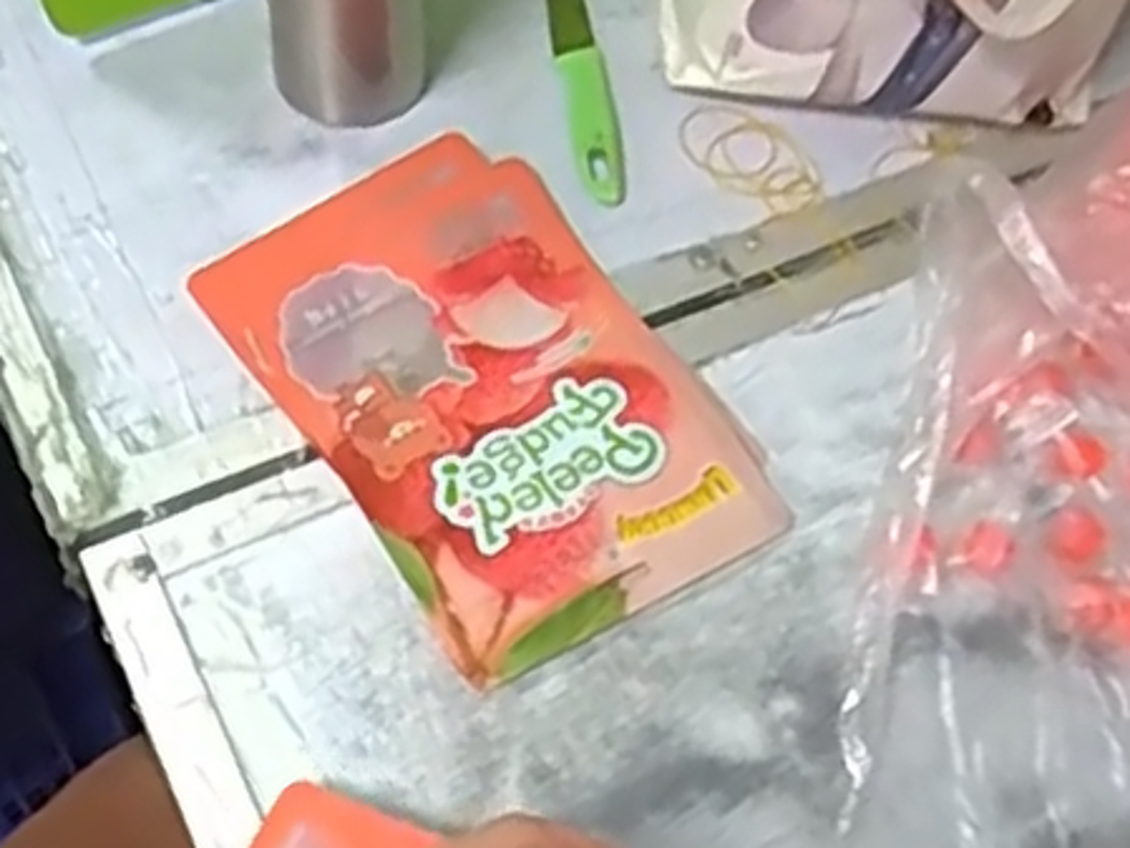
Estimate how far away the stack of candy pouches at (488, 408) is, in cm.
65.5
